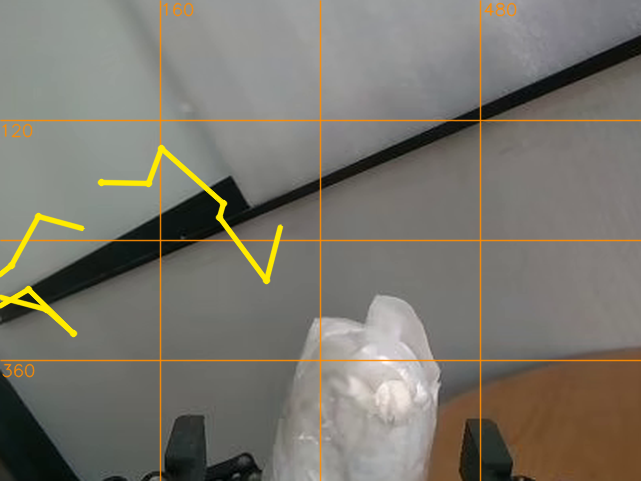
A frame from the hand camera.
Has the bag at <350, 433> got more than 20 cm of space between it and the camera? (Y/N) N
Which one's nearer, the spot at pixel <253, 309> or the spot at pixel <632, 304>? spot at pixel <632, 304>
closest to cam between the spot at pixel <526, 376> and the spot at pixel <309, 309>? spot at pixel <526, 376>
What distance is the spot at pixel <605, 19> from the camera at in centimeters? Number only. 42.2
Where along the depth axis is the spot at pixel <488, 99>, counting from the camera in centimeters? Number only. 50.1
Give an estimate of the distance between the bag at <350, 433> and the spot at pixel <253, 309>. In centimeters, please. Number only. 74.0
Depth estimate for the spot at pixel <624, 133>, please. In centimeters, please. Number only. 47.1
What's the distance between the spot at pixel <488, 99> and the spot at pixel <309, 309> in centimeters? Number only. 39.9
